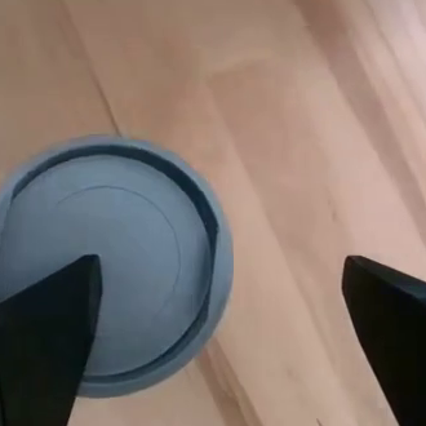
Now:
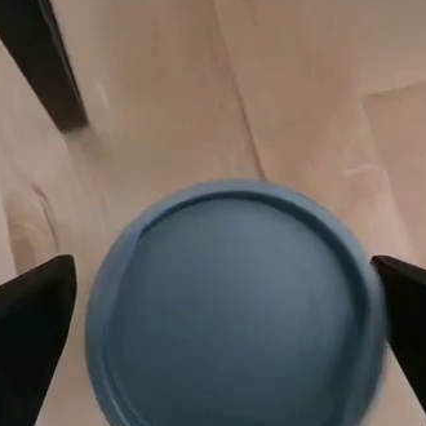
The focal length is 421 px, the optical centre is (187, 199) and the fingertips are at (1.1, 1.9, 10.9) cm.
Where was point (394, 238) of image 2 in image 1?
[245, 192]
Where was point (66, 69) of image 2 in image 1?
out of view
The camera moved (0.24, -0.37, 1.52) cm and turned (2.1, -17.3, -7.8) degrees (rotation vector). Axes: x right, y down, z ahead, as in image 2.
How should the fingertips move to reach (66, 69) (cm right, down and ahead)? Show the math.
In image 1: out of view, so can't triangulate
Estimated depth ≈ 11.2 cm
Right of the camera = (x - centre x) × depth / focal length = (66 - 187) × 11.2 / 421 = -3.2 cm
Down from the camera = (y - centre y) × depth / focal length = (69 - 199) × 11.2 / 421 = -3.5 cm
From the fingertips = (right, down, depth) - fingertips = (-3.2, -3.5, 11.2) - (1.1, 1.9, 10.9) = (-4.3, -5.4, 0.3) cm
Is that point where the fingertips would close? no
